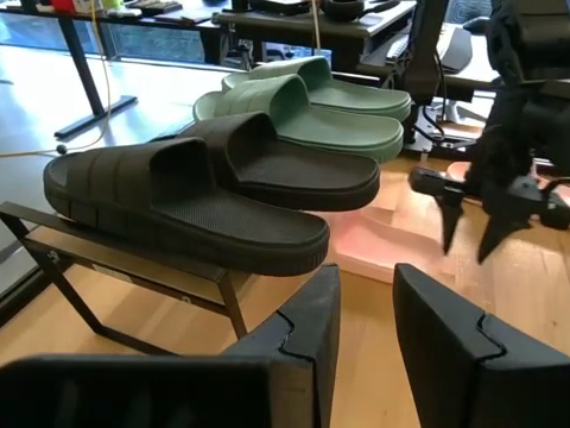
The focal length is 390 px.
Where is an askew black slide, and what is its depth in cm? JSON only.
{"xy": [139, 192], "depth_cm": 26.0}
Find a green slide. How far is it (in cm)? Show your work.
Pixel: (314, 126)
Edges: (224, 92), (403, 134)
Size in the image = √((403 − 224)² + (134 − 92)²) = 184 px
True size ≈ 21.1 cm
Distance = focal length × true size / size in the image = 390 × 21.1 / 184 = 44.7 cm
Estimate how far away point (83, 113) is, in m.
3.000
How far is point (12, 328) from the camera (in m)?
0.416
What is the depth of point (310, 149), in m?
0.406
